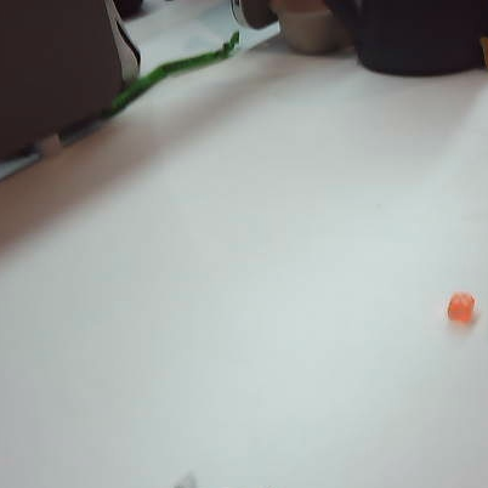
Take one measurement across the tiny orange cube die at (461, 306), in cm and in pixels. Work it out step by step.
True size ~ 1.7 cm
Endpoints: (459, 322), (463, 292)
Size in the image = sqrt((463 - 459)**2 + (322 - 292)**2) = 30 px
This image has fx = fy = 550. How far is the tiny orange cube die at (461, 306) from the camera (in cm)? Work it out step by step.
Depth = focal length * true size / size in the image = 550 * 1.7 / 30 = 31.2 cm
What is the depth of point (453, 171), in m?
0.433
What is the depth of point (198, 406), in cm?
28.0
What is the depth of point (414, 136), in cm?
48.5
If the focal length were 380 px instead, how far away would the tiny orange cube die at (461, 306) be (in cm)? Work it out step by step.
Depth = focal length * true size / size in the image = 380 * 1.7 / 30 = 21.5 cm
